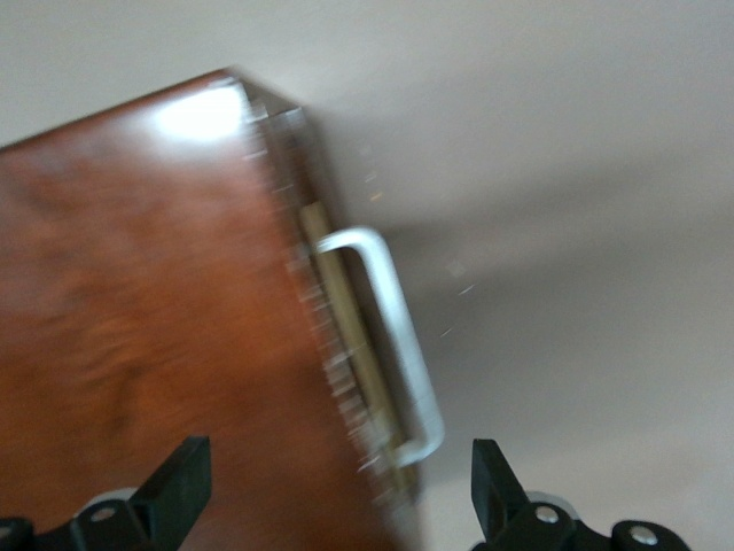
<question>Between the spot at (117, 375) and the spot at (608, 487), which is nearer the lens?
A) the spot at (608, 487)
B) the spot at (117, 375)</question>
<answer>B)</answer>
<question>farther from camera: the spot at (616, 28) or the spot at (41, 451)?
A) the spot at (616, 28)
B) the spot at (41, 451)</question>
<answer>A)</answer>
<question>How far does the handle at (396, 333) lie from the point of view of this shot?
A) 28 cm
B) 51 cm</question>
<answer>A)</answer>
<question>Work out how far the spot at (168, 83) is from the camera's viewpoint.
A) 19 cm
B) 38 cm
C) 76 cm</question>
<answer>B)</answer>
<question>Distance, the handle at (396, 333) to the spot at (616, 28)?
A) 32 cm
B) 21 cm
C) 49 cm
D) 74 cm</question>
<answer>A)</answer>
